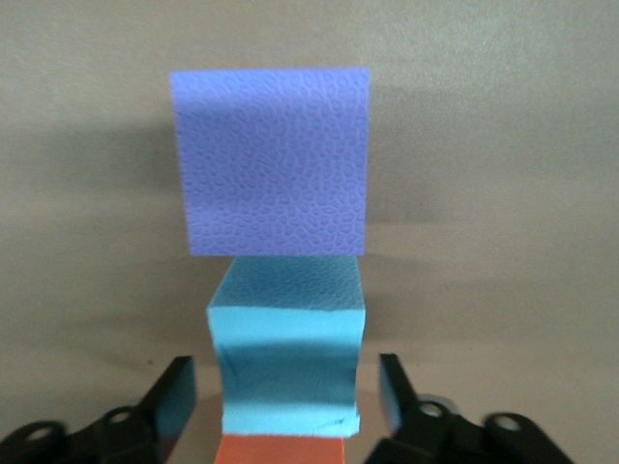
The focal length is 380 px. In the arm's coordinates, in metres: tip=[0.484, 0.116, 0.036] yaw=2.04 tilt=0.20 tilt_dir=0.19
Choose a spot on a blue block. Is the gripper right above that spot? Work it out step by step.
Blue block: pixel (288, 358)
Spot straight below the gripper: (287, 369)
Gap right in the picture ≈ 0.003 m
Gap up in the picture ≈ 0.021 m
Picture right, in the arm's axes = (cos(yaw), sin(yaw)) = (cos(2.04), sin(2.04)) = (-0.452, 0.892)
Picture up, in the arm's axes = (-sin(yaw), cos(yaw)) = (-0.892, -0.452)
Move = gap right × picture right + gap up × picture up = 0.003 × (-0.452, 0.892) + 0.021 × (-0.892, -0.452) = (-0.020, -0.007) m
New position = tip + move = (0.484, 0.116) + (-0.020, -0.007) = (0.464, 0.109) m
Distance to move = √((-0.020)² + (-0.007)²) = 0.021 m
Lined up (within 0.02 m)? 0.021 ≥ 0.02, so no
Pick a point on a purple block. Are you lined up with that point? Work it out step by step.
Purple block: pixel (271, 160)
Spot straight below the gripper: (287, 369)
Gap right in the picture ≈ -0.001 m
Gap up in the picture ≈ 0.093 m
Picture right, in the arm's axes = (cos(yaw), sin(yaw)) = (cos(2.04), sin(2.04)) = (-0.452, 0.892)
Picture up, in the arm's axes = (-sin(yaw), cos(yaw)) = (-0.892, -0.452)
Move = gap right × picture right + gap up × picture up = -0.001 × (-0.452, 0.892) + 0.093 × (-0.892, -0.452) = (-0.083, -0.043) m
New position = tip + move = (0.484, 0.116) + (-0.083, -0.043) = (0.401, 0.073) m
Distance to move = √((-0.083)² + (-0.043)²) = 0.093 m
Lined up (within 0.02 m)? 0.093 ≥ 0.02, so no
